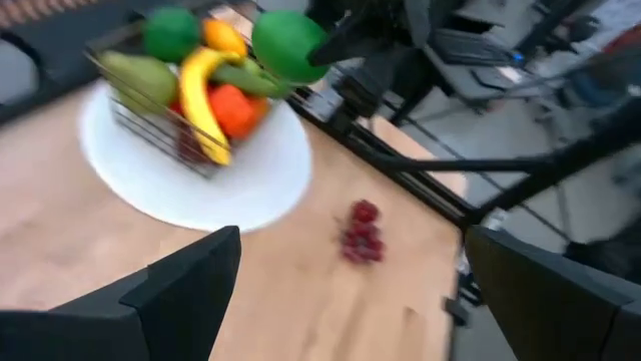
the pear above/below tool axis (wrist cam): up by 0.041 m
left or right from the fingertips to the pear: left
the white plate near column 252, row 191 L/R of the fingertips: left
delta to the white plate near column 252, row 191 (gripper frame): left by 0.127 m, then down by 0.138 m, then forward by 0.402 m
